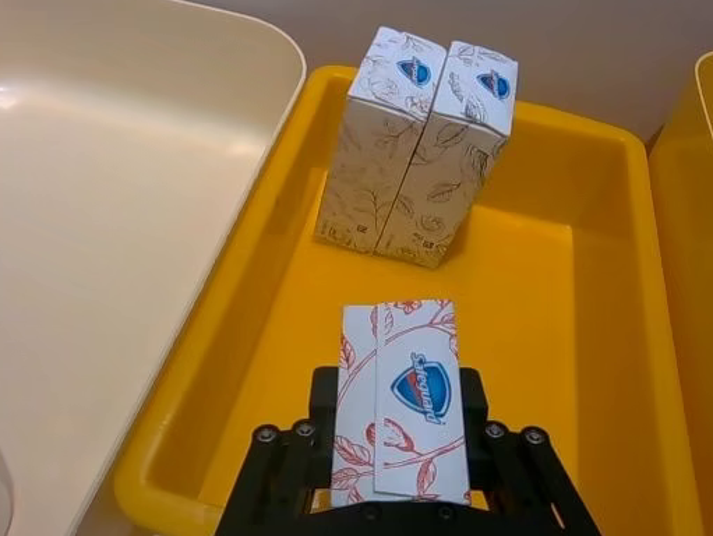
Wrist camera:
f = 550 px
point (66,472)/the white carton at (403,363) farther from lens - Point (66,472).
closer to camera (point (557,18) vs point (472,406)) - Point (472,406).
lens-to-point (95,170) distance - 33.2cm.
greater camera distance (point (709,179), point (190,39)) - Point (190,39).
point (561,116) depth from viewpoint - 29.5cm.
spatial distance the white carton at (403,363) to point (561,116) - 20.3cm.
range point (557,18) to point (190,39) - 20.5cm.
